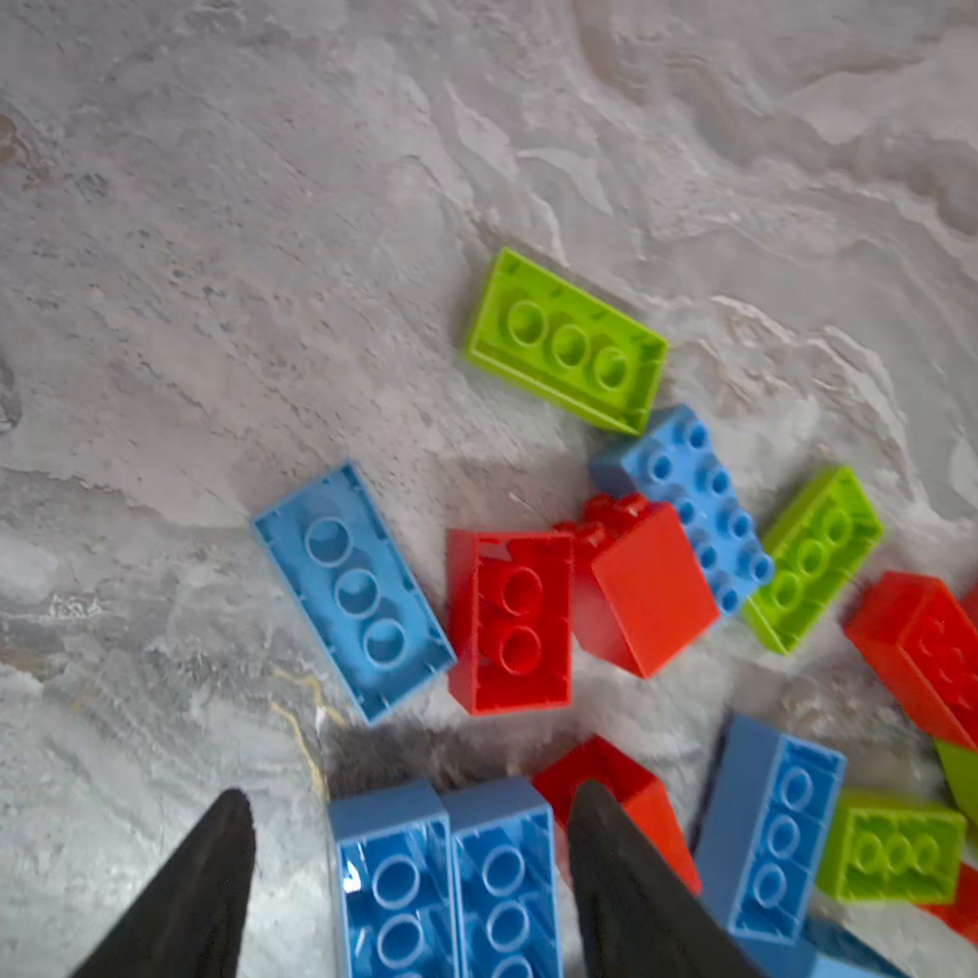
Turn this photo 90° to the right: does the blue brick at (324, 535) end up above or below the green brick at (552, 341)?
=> Above
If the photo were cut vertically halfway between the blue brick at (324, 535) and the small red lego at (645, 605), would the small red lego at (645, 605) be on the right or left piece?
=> Right
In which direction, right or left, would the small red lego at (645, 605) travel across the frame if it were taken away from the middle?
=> Right
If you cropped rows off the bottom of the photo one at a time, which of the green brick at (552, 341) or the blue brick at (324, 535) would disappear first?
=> The blue brick
